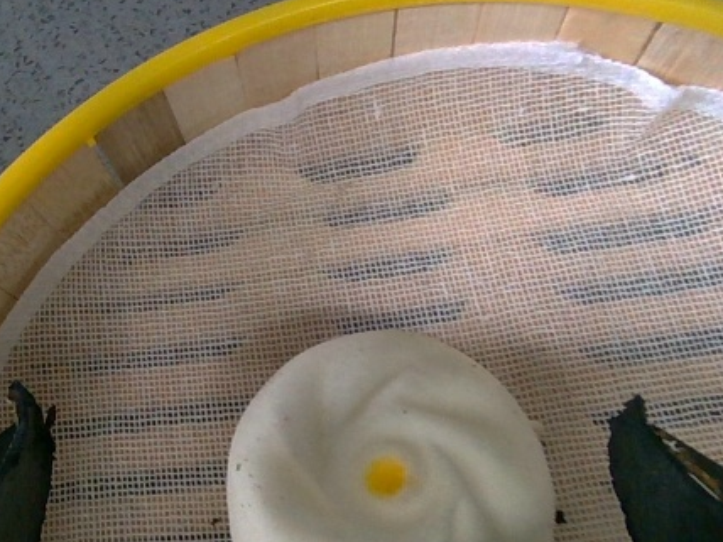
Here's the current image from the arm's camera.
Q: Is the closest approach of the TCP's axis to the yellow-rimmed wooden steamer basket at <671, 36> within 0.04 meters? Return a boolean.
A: false
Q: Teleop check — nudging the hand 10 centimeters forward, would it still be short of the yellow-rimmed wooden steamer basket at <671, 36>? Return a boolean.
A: false
